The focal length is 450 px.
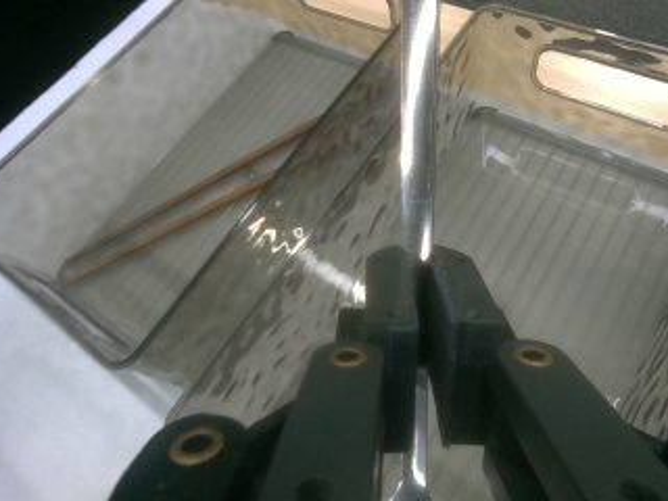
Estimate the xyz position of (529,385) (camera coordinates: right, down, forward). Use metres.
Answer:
(0.028, 0.019, 0.063)

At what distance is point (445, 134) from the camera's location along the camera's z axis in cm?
28.6

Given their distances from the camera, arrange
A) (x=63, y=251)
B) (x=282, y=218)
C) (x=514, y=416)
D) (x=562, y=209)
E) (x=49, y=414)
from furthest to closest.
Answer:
(x=63, y=251) > (x=49, y=414) > (x=562, y=209) > (x=282, y=218) > (x=514, y=416)

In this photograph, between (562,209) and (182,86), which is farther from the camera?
(182,86)

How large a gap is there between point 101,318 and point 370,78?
0.22 m

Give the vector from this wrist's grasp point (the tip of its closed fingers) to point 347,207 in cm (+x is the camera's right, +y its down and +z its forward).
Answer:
(-1.2, -2.9, 10.6)

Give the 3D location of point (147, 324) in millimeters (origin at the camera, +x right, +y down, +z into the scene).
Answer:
(-113, 45, 287)

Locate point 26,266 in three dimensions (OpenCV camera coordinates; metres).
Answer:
(-0.189, 0.010, 0.296)

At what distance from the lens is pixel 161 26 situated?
0.985 feet

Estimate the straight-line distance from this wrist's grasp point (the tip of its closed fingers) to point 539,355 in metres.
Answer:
0.04

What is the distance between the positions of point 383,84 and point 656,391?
0.646ft

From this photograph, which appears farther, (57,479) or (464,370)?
(57,479)

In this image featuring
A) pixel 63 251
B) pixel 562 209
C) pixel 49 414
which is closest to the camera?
pixel 562 209

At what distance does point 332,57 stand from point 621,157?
0.718 feet

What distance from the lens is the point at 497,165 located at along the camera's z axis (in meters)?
0.28

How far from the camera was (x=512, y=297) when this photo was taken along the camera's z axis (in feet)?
0.79

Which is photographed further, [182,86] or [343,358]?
[182,86]

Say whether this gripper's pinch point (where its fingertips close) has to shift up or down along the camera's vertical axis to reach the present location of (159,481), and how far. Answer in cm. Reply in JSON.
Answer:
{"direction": "down", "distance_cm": 1.8}

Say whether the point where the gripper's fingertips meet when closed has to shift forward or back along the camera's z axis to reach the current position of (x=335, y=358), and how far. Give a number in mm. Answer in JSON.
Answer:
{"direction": "back", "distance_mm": 39}

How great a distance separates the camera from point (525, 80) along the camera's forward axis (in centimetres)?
26.6

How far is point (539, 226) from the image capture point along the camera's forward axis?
0.833ft

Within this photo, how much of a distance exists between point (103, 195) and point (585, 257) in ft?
1.02

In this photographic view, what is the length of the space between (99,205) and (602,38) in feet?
1.06

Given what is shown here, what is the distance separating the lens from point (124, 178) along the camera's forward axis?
0.33 meters

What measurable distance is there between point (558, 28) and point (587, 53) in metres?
0.02

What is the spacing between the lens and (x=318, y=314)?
243 millimetres

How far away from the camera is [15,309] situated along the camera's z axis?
31.8 centimetres
